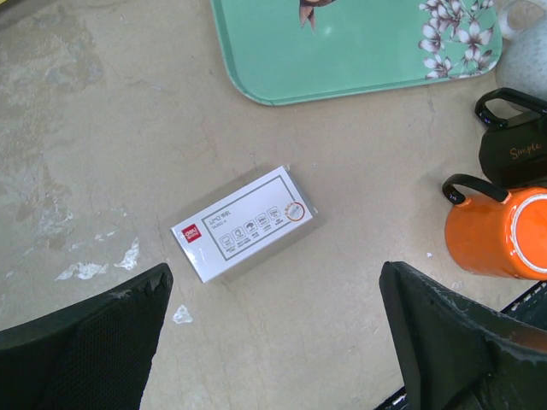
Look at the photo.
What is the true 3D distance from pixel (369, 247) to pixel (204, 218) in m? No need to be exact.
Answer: 0.17
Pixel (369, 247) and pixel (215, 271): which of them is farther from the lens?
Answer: pixel (369, 247)
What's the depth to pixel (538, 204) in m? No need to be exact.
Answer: 0.30
